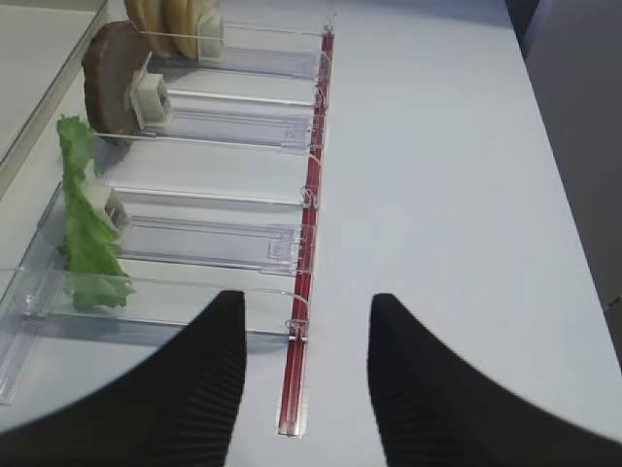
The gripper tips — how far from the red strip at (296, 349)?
18.1 cm
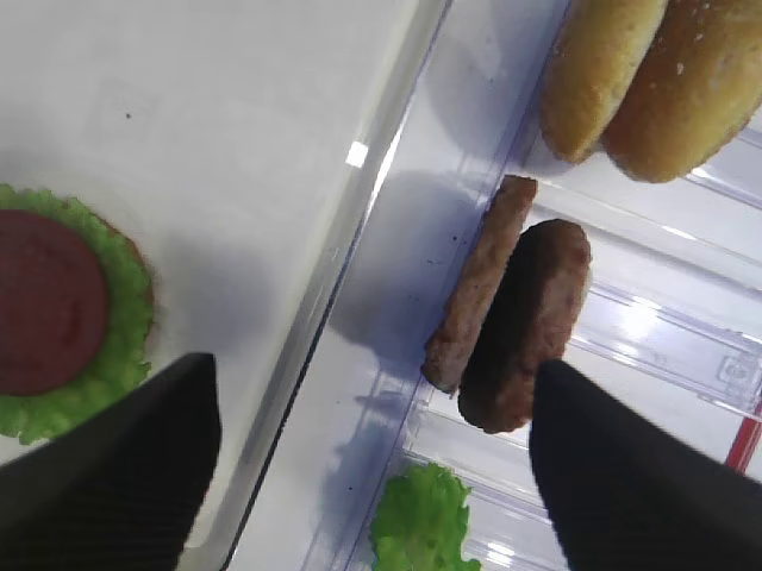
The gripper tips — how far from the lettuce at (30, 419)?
22.7 cm
